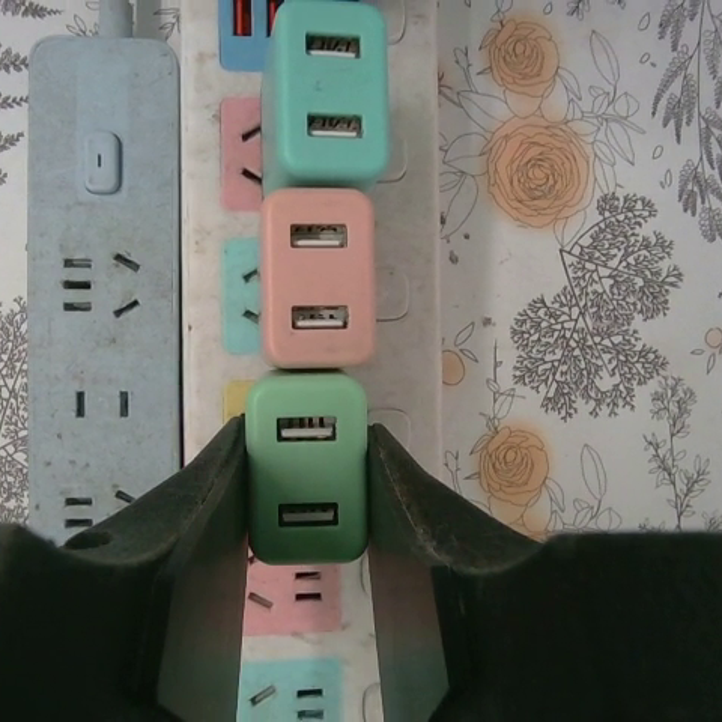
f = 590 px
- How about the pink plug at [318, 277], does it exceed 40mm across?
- no
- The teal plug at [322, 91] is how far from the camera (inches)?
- 5.1in
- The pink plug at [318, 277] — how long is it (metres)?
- 0.039m
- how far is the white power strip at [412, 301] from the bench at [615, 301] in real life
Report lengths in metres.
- 0.089m
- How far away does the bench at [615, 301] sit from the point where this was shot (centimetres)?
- 21.6cm
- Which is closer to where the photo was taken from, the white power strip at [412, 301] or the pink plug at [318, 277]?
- the pink plug
